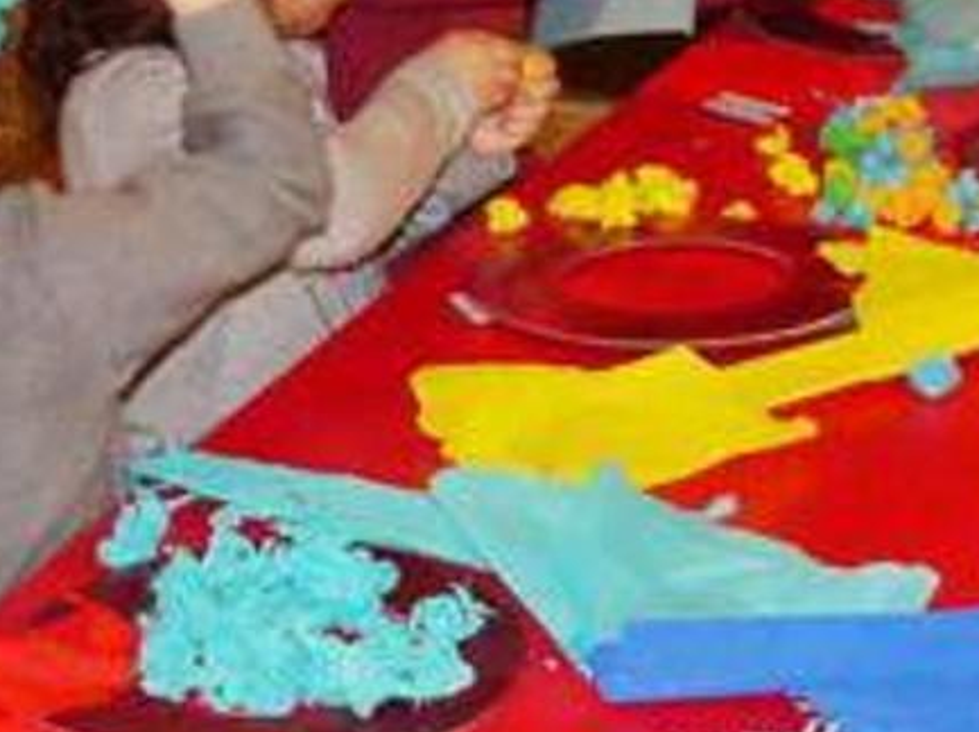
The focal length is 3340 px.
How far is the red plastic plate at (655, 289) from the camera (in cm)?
243.6
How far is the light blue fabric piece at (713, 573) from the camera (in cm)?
198.6
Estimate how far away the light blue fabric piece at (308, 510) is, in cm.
209.8
